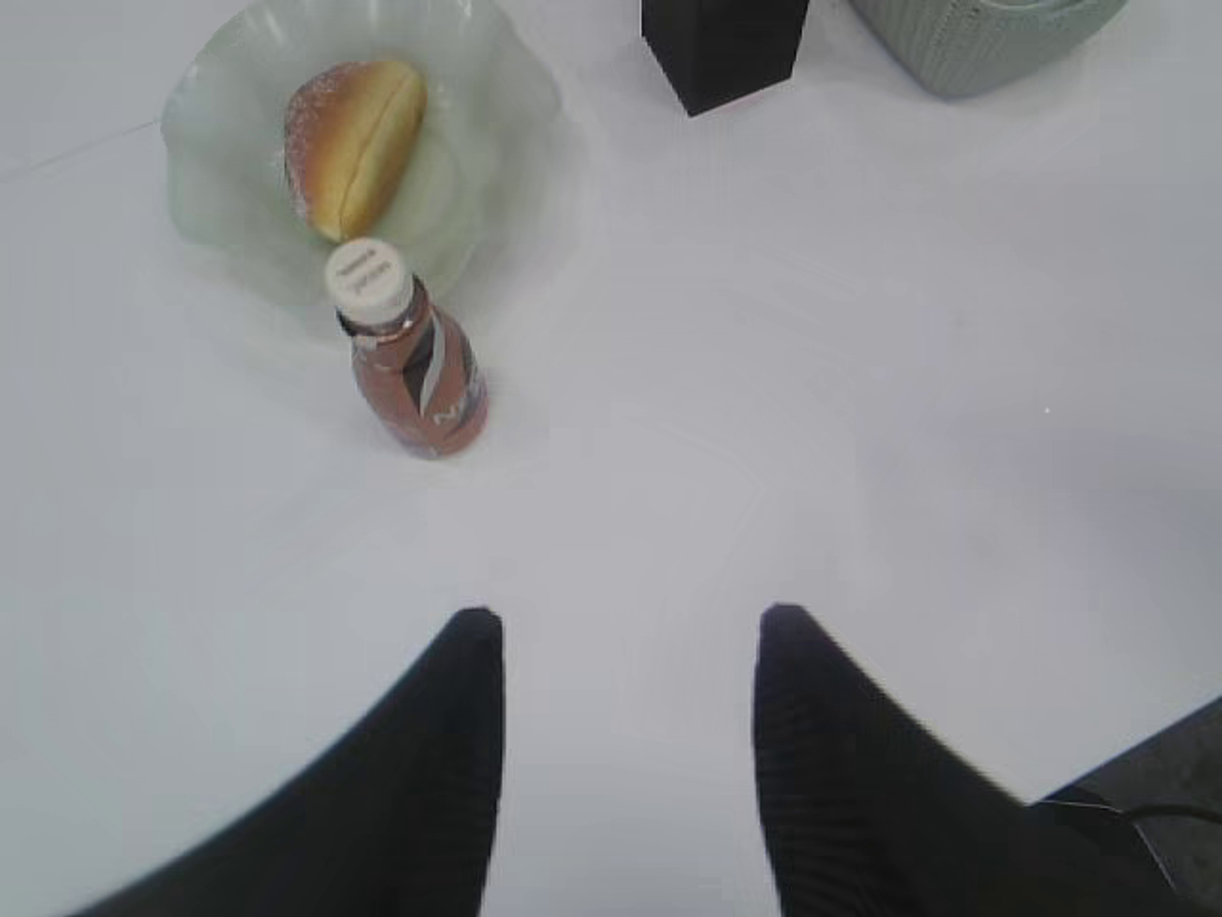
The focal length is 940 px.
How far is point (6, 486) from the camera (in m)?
0.509
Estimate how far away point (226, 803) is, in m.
0.457
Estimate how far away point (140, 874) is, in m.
0.447
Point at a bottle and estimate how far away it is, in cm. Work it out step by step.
Pixel: (413, 362)
Endpoints: (356, 377), (448, 316)
Apparent size = sqrt((448 - 356)^2 + (377 - 316)^2) = 110 px
Real size: about 5.0 cm
Depth = focal length * real size / apparent size = 940 * 5.0 / 110 = 42.7 cm
